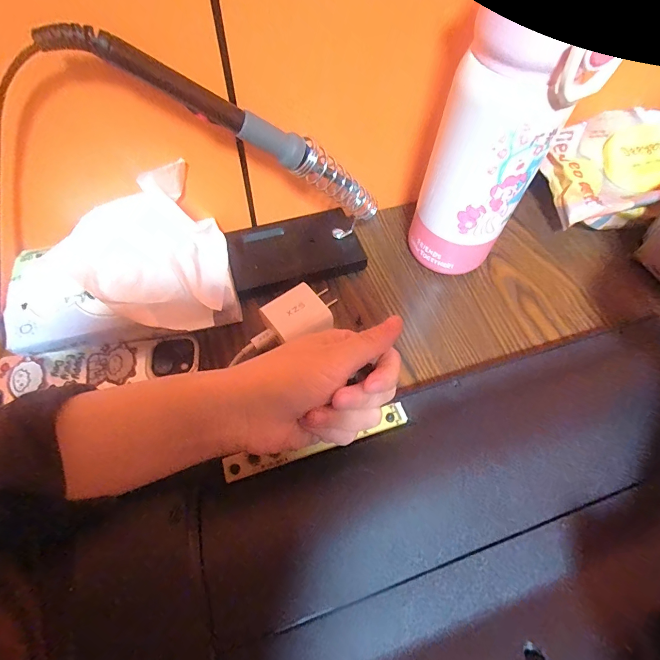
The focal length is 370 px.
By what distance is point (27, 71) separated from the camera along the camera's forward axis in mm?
172

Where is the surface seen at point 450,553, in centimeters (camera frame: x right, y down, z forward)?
(6.2, 11.4, 19.0)

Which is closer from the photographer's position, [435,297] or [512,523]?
[512,523]

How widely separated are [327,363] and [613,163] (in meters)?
0.347

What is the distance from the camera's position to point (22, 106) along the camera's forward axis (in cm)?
19.3

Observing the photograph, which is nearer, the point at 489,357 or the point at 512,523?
the point at 512,523

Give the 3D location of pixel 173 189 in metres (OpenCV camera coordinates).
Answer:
(-0.110, -0.098, 0.261)

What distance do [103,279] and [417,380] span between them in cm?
22.7

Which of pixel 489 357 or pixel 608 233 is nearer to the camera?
pixel 489 357

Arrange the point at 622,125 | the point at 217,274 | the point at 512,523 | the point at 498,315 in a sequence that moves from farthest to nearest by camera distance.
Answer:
the point at 622,125
the point at 498,315
the point at 217,274
the point at 512,523

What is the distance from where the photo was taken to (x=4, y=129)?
0.627 ft

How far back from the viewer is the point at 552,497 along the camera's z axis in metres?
0.204

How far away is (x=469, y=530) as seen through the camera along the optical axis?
0.197 meters

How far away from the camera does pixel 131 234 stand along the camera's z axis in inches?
9.62

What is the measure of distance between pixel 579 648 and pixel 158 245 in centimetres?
30.9

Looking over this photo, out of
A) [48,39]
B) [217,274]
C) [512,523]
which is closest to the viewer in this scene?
[48,39]

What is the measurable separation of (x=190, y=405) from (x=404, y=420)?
0.137 m

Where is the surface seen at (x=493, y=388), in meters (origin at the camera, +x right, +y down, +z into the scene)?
(0.114, 0.041, 0.260)

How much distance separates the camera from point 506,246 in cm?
35.2

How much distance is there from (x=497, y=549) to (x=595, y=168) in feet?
1.139

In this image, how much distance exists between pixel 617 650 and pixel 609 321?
9.49 inches

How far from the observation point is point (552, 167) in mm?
352

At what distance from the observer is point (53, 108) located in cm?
21.0
